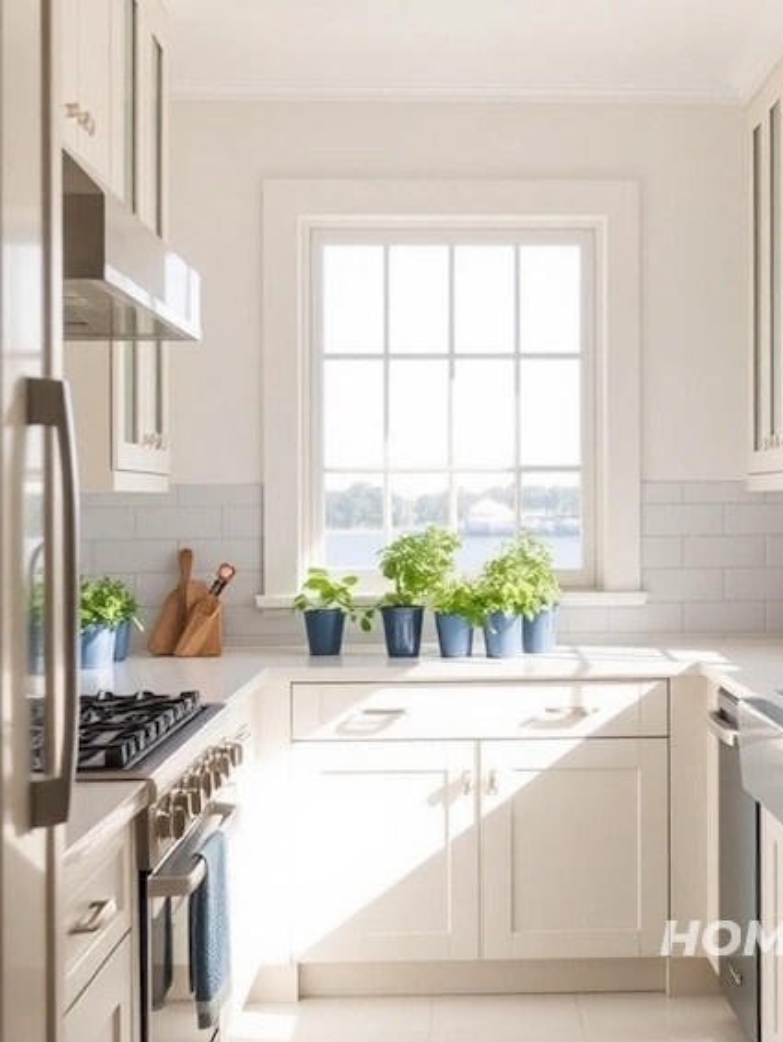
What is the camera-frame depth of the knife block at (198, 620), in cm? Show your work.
Edges: (201, 591), (201, 658)
Physical size across the view ≈ 19.2 cm
Size in the image = 658 - 591 = 67 px
Focal length ≈ 1410 px
Depth = focal length × physical size / size in the image = 1410 × 19.2 / 67 = 404.1 cm
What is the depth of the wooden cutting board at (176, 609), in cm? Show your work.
Edges: (191, 549), (153, 656)
Physical size across the view ≈ 33.2 cm
Size in the image = √((191 - 153)² + (656 - 549)²) = 114 px
Depth = focal length × physical size / size in the image = 1410 × 33.2 / 114 = 410.6 cm
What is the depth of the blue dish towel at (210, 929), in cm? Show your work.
Edges: (210, 834), (209, 1028)
Physical size across the view ≈ 35.6 cm
Size in the image = √((210 - 209)² + (1028 - 834)²) = 194 px
Depth = focal length × physical size / size in the image = 1410 × 35.6 / 194 = 258.7 cm
